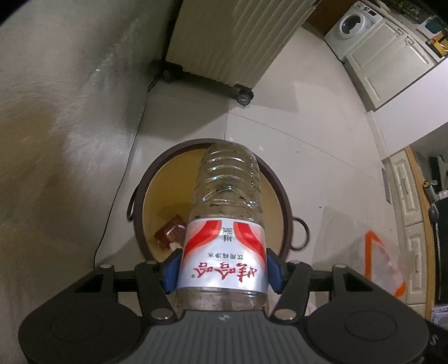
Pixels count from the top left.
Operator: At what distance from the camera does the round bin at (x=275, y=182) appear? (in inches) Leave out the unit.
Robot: 13.5
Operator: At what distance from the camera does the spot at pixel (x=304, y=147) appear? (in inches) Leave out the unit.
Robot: 31.6
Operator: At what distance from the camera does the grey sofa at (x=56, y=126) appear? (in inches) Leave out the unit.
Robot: 5.1
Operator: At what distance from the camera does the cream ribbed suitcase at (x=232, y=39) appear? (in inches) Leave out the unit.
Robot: 19.0
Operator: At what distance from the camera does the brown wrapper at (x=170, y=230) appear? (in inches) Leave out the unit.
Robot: 18.9
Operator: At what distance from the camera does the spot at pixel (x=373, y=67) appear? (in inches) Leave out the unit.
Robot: 46.0
